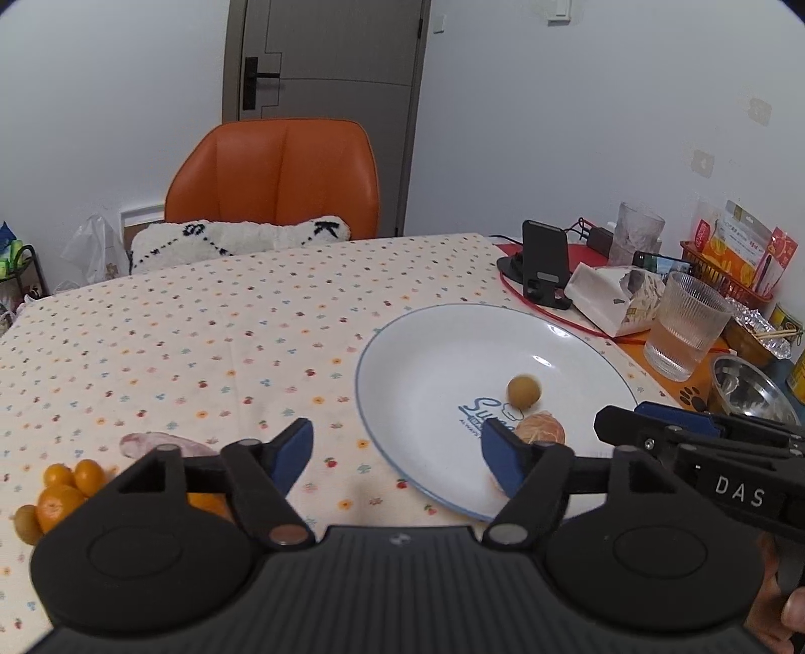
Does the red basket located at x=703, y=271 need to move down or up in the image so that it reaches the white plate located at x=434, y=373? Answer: down
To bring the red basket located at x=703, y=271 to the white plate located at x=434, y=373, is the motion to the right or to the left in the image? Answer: left
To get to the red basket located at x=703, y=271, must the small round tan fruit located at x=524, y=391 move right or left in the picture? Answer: right
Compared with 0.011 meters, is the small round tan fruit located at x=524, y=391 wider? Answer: yep
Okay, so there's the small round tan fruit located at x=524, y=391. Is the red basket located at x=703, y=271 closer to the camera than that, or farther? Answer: farther
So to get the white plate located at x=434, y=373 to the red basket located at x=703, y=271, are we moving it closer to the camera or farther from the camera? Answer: farther
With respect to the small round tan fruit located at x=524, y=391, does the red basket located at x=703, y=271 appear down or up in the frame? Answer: up
